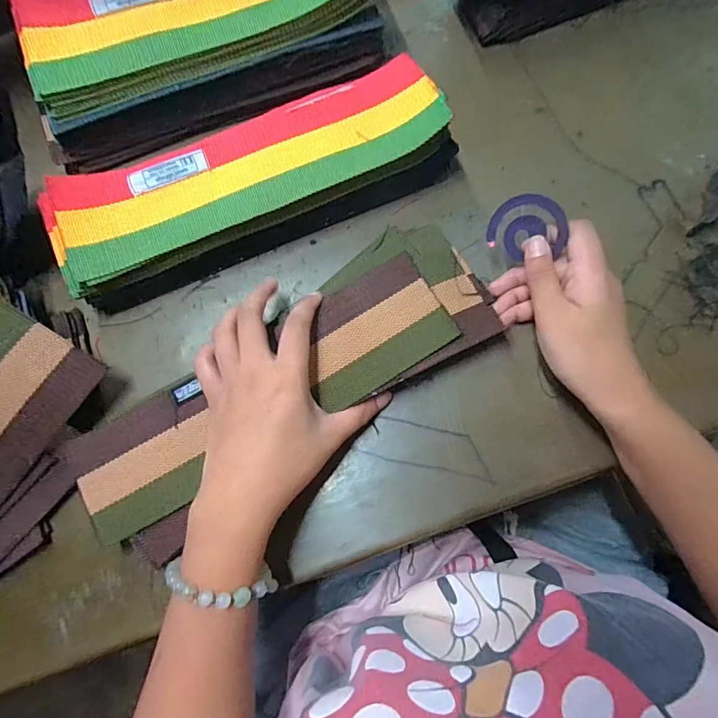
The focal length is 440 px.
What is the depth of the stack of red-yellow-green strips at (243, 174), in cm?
34.8
